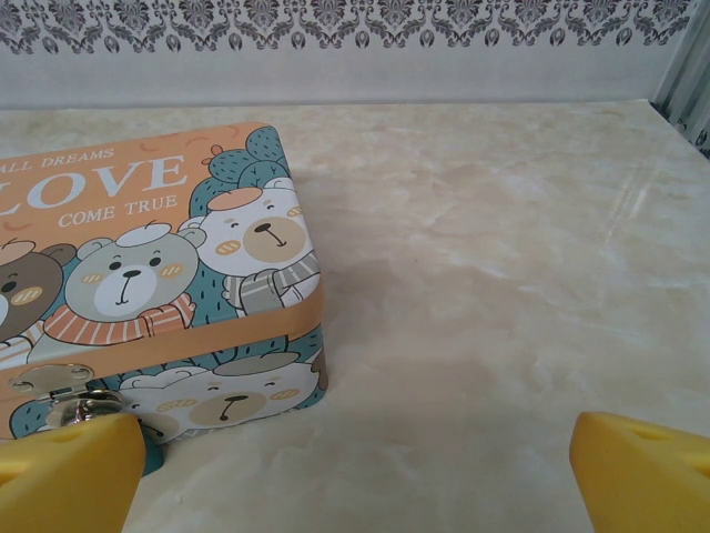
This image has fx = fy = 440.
**How far does the camera sit from the point at <466, 423>?
[A] 80 cm
[B] 30 cm
[C] 18 cm
[D] 49 cm**
C

**Which of the point at <342, 107> and the point at <279, 424> is the camera farther from?
[A] the point at <342, 107>
[B] the point at <279, 424>**
A

**What's the distance from my viewpoint to the point at <73, 180>?
[A] 106 cm
[B] 60 cm
[C] 19 cm
[D] 34 cm**
C

**Depth estimate for the point at <4, 352>, please.
[A] 13 cm
[B] 9 cm**
A

